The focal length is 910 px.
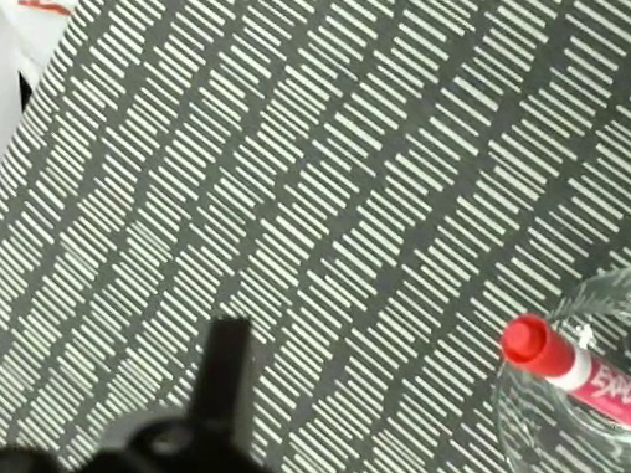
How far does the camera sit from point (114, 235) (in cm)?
49.5

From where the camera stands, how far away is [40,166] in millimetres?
511

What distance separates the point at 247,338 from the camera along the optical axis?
0.144 metres

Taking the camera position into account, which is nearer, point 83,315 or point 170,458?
point 170,458

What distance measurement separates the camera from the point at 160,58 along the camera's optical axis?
0.467 m

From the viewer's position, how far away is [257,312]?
1.524 ft

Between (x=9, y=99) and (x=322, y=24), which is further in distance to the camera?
(x=9, y=99)

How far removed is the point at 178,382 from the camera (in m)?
0.490

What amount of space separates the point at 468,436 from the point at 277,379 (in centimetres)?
10.2

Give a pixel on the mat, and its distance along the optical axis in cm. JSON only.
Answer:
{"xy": [391, 108], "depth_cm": 42.0}

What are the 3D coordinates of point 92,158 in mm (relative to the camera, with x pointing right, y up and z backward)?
(-120, 42, -494)

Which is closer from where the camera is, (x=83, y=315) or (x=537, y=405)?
(x=537, y=405)

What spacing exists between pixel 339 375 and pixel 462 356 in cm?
6.4

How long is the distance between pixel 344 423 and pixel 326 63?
0.177 meters

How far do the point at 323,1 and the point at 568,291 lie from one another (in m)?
0.173

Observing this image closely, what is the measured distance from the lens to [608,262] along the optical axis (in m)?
0.389

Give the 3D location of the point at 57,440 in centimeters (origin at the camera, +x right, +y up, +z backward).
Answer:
(-15.0, -11.9, -53.1)

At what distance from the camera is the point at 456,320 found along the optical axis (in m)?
0.421

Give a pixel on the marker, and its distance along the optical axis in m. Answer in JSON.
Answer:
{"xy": [593, 380], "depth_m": 0.321}
